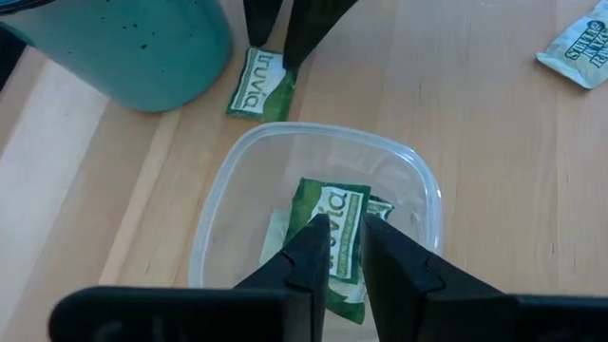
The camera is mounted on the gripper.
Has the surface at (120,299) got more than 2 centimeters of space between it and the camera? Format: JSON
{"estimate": true}

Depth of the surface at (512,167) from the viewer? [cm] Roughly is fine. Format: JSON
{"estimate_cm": 16}

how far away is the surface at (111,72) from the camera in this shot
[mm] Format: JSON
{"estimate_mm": 161}

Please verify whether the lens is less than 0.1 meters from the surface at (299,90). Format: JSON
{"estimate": false}

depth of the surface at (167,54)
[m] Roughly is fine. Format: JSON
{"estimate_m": 0.16}

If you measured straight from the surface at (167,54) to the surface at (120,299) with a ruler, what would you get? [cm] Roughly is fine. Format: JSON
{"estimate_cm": 16}

